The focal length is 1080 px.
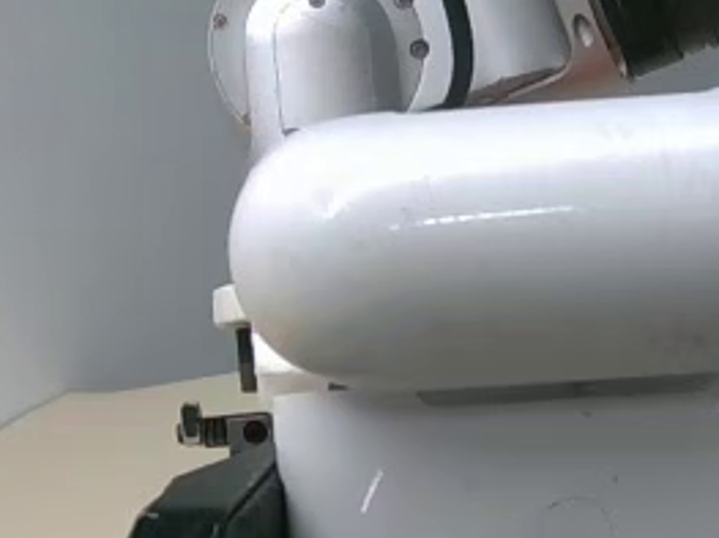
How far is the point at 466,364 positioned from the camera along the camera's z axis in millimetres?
81

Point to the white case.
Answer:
(567,528)

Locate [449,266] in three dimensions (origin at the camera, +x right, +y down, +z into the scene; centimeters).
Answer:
(0.7, 0.0, 7.8)

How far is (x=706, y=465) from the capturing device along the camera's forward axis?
83 millimetres

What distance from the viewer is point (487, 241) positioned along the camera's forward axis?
7.8 centimetres

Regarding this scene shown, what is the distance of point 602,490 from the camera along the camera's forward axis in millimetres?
84

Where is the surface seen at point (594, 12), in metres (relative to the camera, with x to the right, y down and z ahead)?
(0.063, -0.068, 0.295)

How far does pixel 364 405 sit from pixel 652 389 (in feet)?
0.076

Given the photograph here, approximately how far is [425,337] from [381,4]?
0.762 feet

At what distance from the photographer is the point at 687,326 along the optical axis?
7.7 centimetres

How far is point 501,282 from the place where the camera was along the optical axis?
0.078 m

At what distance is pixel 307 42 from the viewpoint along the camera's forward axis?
0.283 metres

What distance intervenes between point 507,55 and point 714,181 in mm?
230

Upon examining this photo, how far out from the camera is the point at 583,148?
79 mm

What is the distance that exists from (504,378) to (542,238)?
0.012 metres
